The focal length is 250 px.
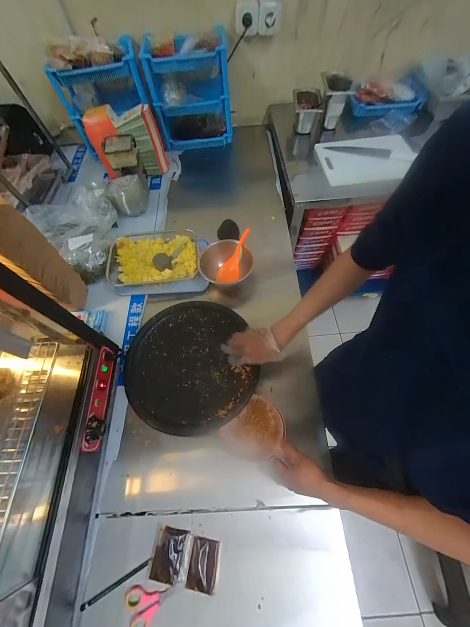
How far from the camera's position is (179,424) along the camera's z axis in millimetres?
576

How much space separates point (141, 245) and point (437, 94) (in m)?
1.376

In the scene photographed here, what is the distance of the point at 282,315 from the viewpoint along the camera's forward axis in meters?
2.205

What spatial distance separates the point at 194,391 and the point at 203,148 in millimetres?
1074

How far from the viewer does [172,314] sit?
2.349ft

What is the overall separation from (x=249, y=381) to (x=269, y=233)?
1399 millimetres

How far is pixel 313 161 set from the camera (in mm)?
1104

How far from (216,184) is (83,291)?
2.974 feet

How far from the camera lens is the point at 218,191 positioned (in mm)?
1385

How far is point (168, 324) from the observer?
0.709 metres

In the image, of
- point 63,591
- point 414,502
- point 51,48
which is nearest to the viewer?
point 414,502

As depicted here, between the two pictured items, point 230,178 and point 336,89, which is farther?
point 230,178

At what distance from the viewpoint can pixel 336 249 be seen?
141.7cm

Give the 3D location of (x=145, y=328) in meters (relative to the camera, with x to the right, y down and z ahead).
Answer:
(-0.251, 0.043, 0.700)

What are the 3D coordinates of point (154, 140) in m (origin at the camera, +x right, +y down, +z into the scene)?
(-0.323, -0.695, 1.001)

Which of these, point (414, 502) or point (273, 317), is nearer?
point (414, 502)

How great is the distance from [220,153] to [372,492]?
1335 millimetres

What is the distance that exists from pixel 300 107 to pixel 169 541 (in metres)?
1.472

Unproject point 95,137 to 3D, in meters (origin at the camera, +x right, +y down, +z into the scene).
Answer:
(-0.544, -0.687, 0.972)

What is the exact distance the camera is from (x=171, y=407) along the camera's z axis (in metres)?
0.601

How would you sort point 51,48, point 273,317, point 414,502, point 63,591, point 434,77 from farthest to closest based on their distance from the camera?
point 273,317
point 434,77
point 51,48
point 63,591
point 414,502

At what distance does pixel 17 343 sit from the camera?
38.9cm

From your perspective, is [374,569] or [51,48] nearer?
[51,48]
